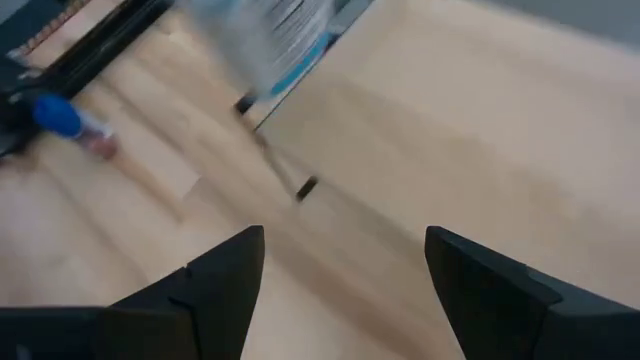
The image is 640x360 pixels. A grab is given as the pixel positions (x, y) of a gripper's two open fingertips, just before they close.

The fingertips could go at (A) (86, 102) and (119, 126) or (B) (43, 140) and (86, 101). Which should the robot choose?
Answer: B

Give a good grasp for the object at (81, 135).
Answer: [[46, 136], [83, 104]]

